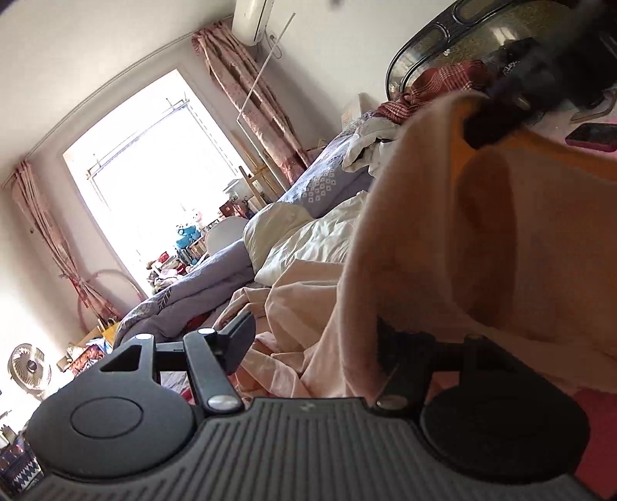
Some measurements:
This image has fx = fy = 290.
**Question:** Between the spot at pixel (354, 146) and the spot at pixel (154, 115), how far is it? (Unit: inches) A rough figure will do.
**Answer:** about 115 inches

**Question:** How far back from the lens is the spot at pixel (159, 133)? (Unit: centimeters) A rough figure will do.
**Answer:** about 271 centimeters

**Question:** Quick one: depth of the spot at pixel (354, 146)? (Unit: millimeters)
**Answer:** about 794 millimeters

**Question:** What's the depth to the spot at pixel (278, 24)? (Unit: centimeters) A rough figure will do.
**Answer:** about 188 centimeters

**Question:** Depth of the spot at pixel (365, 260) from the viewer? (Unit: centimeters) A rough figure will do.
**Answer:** about 11 centimeters

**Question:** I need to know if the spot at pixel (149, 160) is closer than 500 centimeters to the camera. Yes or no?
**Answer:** yes

